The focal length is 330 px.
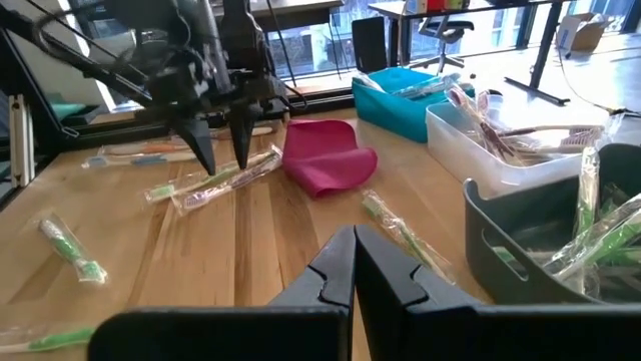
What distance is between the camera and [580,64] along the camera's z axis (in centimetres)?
328.8

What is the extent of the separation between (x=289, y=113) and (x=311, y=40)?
3.08 meters

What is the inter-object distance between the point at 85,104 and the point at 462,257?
3.79 metres

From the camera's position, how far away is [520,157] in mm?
397

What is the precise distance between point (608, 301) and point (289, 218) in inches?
11.68

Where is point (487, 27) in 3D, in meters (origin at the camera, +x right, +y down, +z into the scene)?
(1.758, -1.669, 3.537)

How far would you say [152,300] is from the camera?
0.963ft

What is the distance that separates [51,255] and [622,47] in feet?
17.15

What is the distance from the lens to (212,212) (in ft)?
1.31

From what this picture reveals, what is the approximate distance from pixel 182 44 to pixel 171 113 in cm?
8.4

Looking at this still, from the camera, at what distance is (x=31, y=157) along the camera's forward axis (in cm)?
51.0

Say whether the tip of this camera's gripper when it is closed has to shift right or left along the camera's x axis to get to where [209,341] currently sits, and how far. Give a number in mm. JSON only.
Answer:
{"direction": "left", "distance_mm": 23}

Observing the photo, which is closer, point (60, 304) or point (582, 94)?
point (60, 304)

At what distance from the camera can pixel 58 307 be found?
0.29 metres

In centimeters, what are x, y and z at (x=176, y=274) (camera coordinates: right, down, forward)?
(-14.8, 9.3, 31.8)

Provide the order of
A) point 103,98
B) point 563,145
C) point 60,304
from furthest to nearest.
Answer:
point 103,98
point 563,145
point 60,304

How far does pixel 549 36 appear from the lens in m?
2.63

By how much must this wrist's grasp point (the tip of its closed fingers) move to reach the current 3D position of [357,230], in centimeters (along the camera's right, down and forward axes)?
(-0.1, -0.3, -1.0)

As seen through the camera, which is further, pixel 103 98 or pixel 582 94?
pixel 103 98

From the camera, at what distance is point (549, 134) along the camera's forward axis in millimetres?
381

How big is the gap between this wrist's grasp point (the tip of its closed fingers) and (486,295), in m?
0.22

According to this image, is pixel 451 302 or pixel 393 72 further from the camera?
pixel 393 72

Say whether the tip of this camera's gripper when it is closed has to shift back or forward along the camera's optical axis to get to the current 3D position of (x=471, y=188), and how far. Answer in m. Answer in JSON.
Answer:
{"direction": "forward", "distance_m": 0.174}

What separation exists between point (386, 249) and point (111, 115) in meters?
0.77

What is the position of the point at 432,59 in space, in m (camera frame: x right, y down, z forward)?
(1.133, -1.294, 3.491)

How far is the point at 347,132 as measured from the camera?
1.651 ft

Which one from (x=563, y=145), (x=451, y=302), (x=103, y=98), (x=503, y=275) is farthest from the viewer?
(x=103, y=98)
